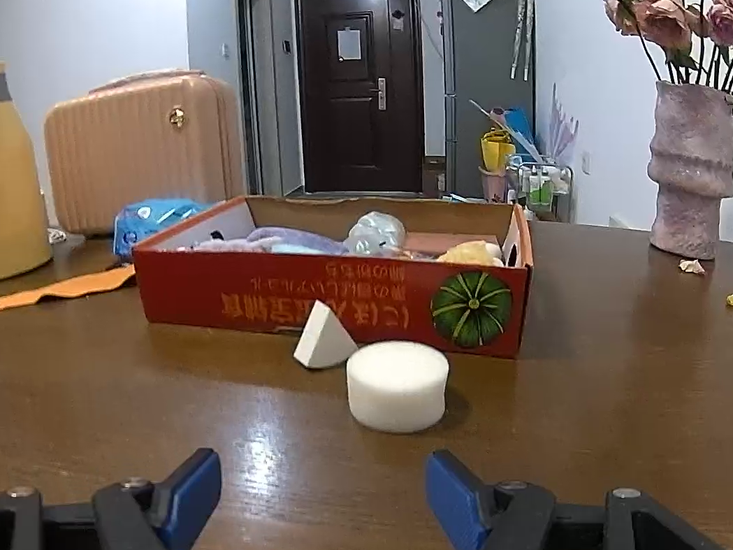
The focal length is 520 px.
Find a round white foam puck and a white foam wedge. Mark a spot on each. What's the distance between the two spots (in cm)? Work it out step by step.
Round white foam puck: pixel (397, 386), depth ~ 28.4 cm
White foam wedge: pixel (321, 344), depth ~ 35.9 cm
Difference across the image ~ 4.8 cm
Depth difference = 35.9 - 28.4 = 7.5 cm
Distance = sqrt(difference across the image**2 + depth difference**2) = sqrt(4.8**2 + 7.5**2) = 8.9 cm
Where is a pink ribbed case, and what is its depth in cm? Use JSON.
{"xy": [142, 147], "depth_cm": 69.6}
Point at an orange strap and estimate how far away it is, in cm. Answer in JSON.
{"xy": [58, 293], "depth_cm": 53.4}
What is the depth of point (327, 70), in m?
4.485
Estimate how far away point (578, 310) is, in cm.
43.7
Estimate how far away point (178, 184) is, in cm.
71.2
